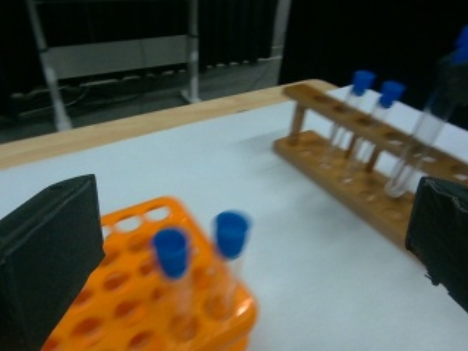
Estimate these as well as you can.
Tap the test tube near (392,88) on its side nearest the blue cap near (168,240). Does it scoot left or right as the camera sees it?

right

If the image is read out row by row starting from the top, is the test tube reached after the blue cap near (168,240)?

no

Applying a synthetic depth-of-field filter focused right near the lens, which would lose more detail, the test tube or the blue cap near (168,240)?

the test tube

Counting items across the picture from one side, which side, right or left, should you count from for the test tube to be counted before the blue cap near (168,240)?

right

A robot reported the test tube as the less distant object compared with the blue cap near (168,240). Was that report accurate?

no

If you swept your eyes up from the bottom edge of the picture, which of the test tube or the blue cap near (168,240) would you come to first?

the blue cap

